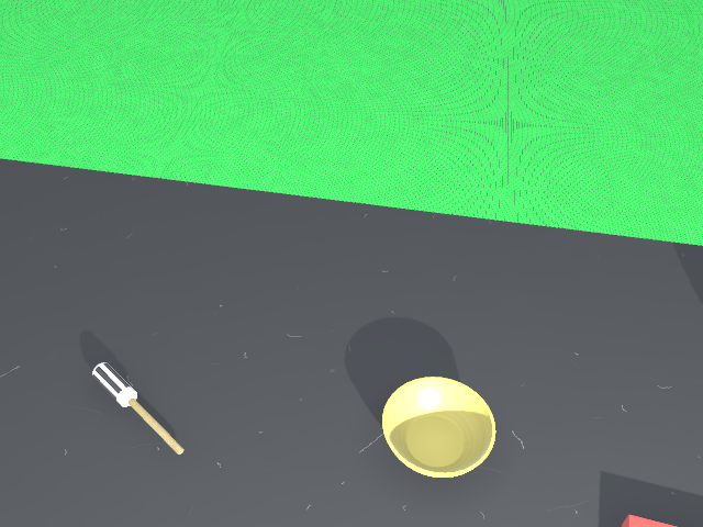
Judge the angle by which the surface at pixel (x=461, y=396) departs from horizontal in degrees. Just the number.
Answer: 64
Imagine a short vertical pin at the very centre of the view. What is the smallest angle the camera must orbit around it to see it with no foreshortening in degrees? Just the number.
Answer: 47
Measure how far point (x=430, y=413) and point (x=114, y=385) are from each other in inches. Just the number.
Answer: 12.0
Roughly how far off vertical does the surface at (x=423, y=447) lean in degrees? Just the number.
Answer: 90
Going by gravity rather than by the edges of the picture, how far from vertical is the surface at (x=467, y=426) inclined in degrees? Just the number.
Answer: 48
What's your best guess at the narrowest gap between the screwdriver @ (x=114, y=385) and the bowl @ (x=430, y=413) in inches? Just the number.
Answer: 7.2
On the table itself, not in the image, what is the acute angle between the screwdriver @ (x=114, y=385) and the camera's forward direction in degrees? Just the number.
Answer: 49
